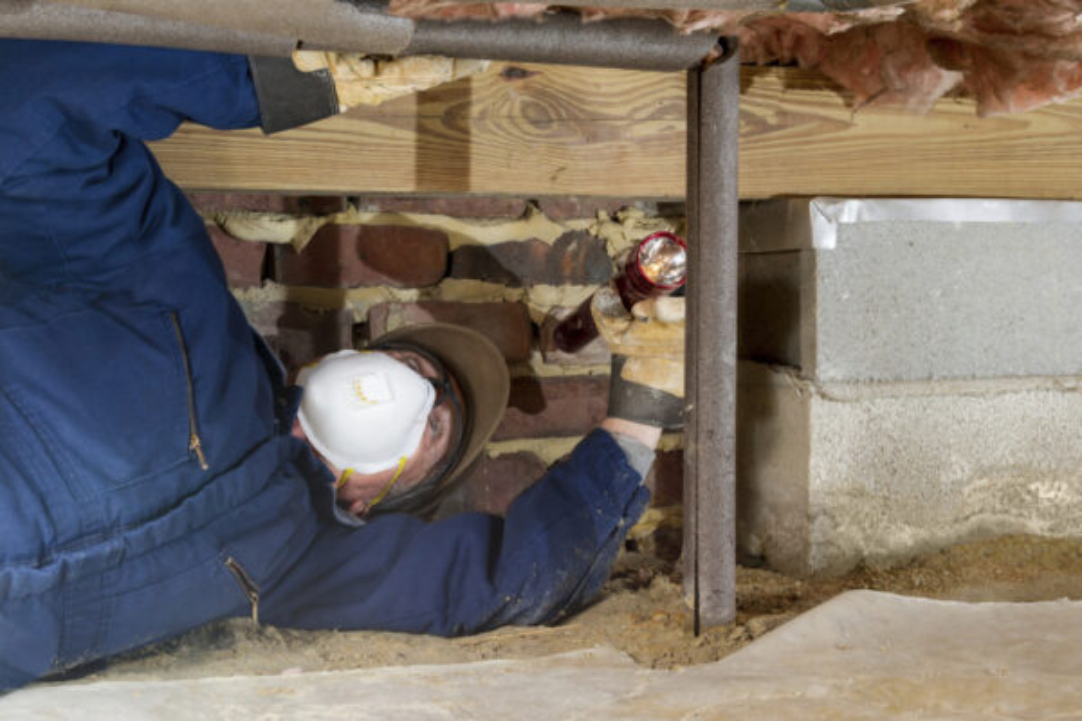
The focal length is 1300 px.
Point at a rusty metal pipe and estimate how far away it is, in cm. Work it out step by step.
Position in the image: (711, 341)
Edge pixels: (700, 628), (727, 38)
Span in the image = sqrt((727 - 700)**2 + (628 - 38)**2) = 591 px
True span ~ 57.5 cm
Distance from the camera = focal length * true span / span in the image = 1300 * 57.5 / 591 = 126.5 cm
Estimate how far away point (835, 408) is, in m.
1.58
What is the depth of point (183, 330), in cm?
144.1
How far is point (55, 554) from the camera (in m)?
1.34
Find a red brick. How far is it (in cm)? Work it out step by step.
Position in the image: (448, 206)
Edge pixels: (354, 200), (525, 208)
Span in the image = sqrt((525 - 354)**2 + (208 - 200)**2) = 171 px
True span ~ 22.6 cm
Distance from the camera = focal length * true span / span in the image = 1300 * 22.6 / 171 = 171.8 cm
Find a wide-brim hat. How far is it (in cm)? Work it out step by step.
Position in the image: (471, 383)
Edge pixels: (455, 325), (460, 480)
Span in the image = sqrt((460 - 455)**2 + (480 - 325)**2) = 155 px
True span ~ 20.7 cm
Distance from the camera = focal length * true span / span in the image = 1300 * 20.7 / 155 = 173.6 cm
